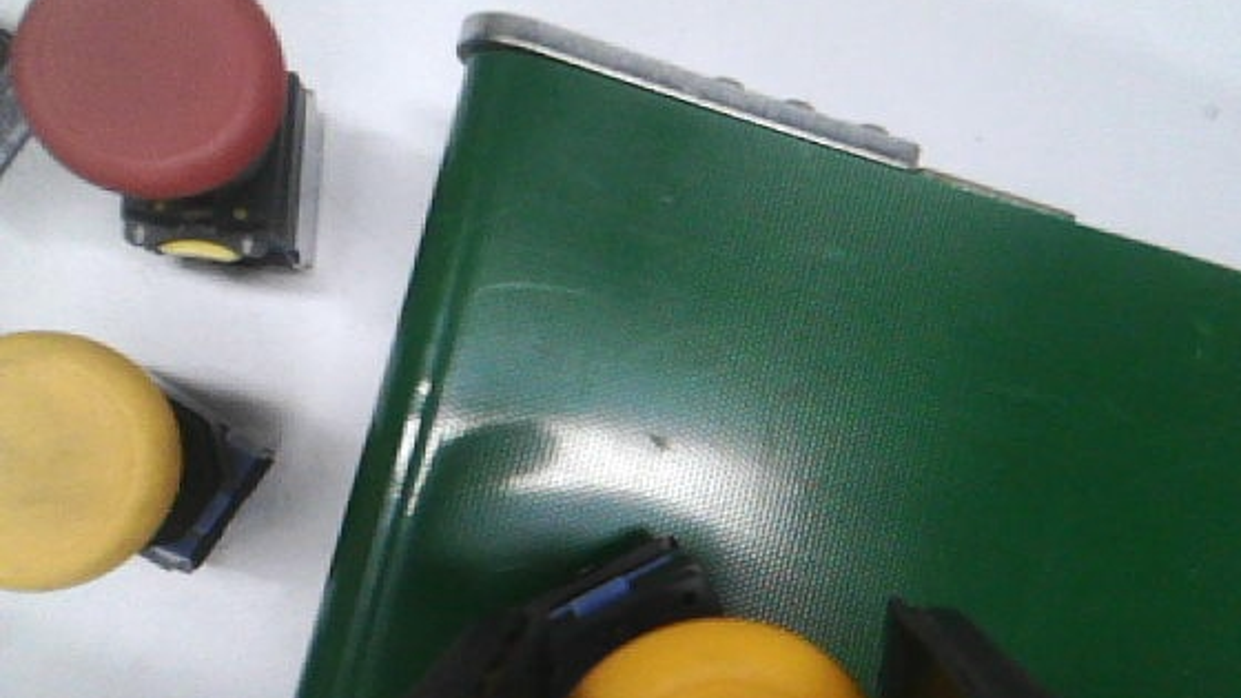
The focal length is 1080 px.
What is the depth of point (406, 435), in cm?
17.5
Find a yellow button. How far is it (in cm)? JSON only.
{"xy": [91, 448], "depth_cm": 15.9}
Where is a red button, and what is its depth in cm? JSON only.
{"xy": [149, 67], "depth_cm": 16.3}
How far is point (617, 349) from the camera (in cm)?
18.1
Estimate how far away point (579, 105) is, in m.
0.180
